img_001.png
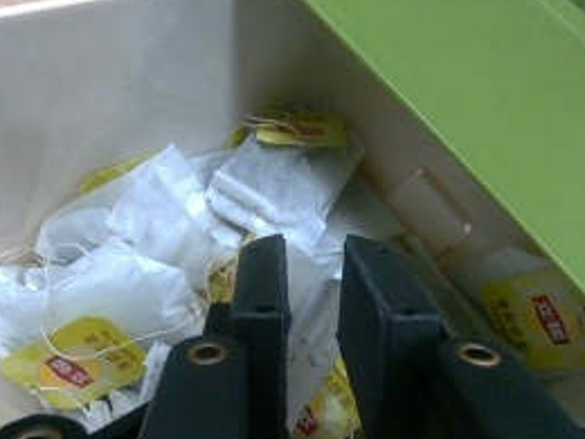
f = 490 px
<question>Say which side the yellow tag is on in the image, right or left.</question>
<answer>Left.</answer>
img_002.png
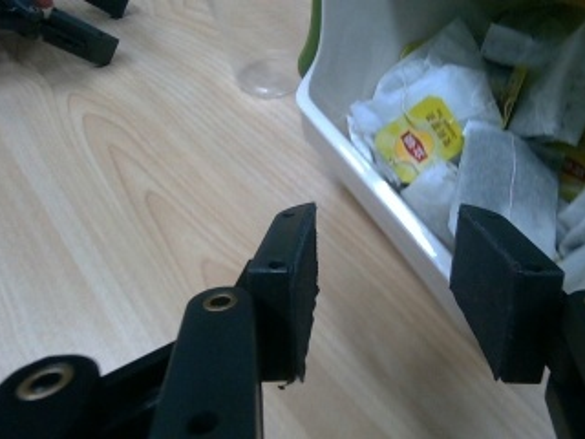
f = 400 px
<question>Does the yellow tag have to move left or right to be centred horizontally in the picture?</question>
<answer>Left.</answer>
